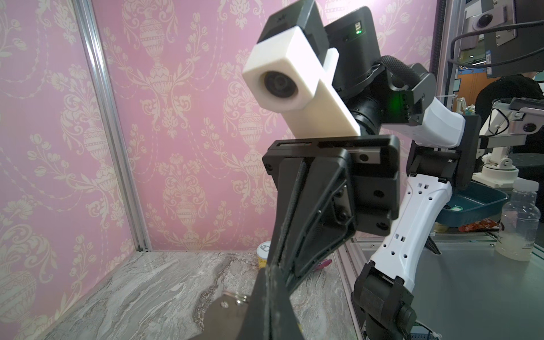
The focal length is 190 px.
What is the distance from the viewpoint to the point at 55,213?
502 mm

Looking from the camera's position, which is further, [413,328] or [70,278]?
[70,278]

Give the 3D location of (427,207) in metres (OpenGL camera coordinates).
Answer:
(0.275, -0.062, -0.345)

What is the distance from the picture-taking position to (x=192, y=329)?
1.431 ft

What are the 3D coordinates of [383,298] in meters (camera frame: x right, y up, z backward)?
(0.182, -0.196, -0.319)

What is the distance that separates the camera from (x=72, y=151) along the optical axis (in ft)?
1.78

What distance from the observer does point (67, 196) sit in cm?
53.2

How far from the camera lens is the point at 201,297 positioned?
51.0 centimetres

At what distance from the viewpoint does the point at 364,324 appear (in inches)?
15.45

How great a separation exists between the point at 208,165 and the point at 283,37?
24.58 inches

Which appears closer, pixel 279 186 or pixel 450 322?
pixel 279 186

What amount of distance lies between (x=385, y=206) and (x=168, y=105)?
0.69 m

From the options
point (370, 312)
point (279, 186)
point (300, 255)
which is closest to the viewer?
point (300, 255)

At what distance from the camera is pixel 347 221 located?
5.31 inches

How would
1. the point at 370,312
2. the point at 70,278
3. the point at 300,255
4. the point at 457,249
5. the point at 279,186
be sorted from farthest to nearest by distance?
the point at 457,249
the point at 70,278
the point at 370,312
the point at 279,186
the point at 300,255

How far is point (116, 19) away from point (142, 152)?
0.39 metres

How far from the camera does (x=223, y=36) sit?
0.56 metres

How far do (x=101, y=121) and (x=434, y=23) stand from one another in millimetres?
1016

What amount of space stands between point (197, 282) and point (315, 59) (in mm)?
629

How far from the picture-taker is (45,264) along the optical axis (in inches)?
18.93

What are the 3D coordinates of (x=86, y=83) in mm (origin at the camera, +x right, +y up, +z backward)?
(-571, 250, -580)

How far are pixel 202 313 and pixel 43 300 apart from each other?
1.315ft

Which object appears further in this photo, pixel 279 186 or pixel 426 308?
pixel 426 308
